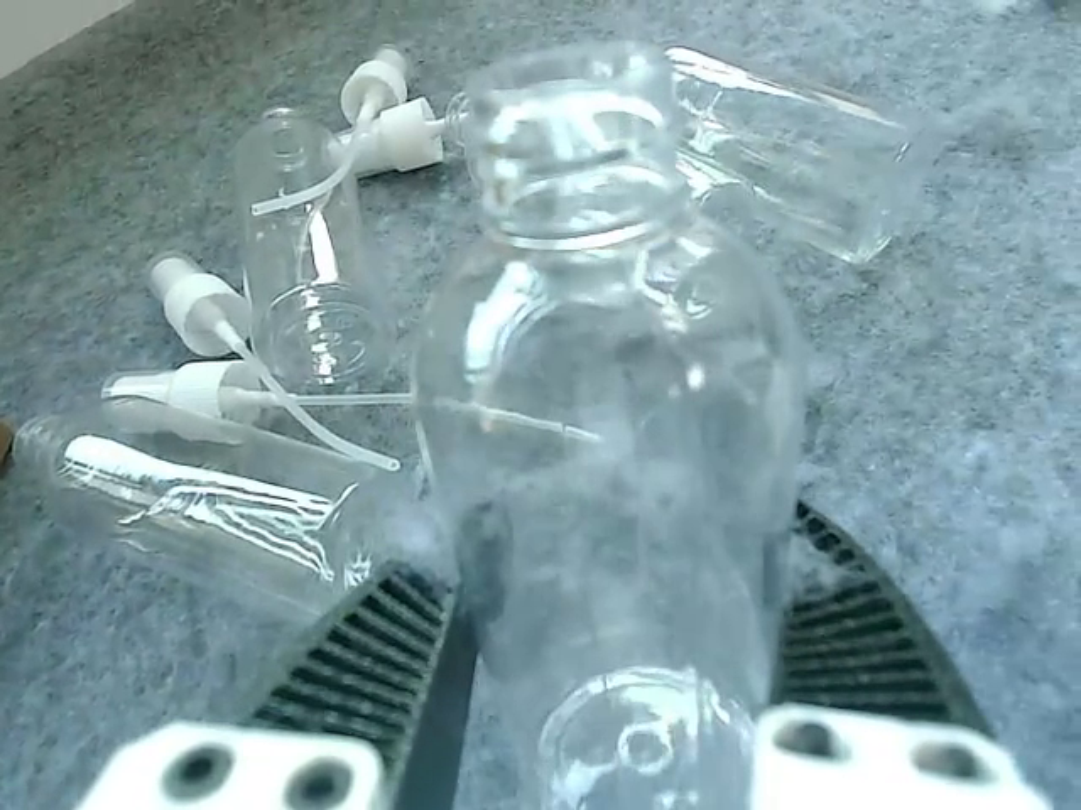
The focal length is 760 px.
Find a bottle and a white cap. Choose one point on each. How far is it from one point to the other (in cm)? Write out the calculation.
Bottle: at (321, 311), depth ≈ 25.5 cm
White cap: at (181, 286), depth ≈ 24.7 cm
Gap across the image ≈ 4.3 cm
Depth gap = 25.5 - 24.7 = 0.8 cm
Straight-line distance = sqrt(gap across the image^2 + depth gap^2) = sqrt(4.3^2 + 0.8^2) = 4.4 cm
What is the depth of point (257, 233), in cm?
28.3
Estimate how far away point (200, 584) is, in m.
0.207
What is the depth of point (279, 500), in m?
0.216
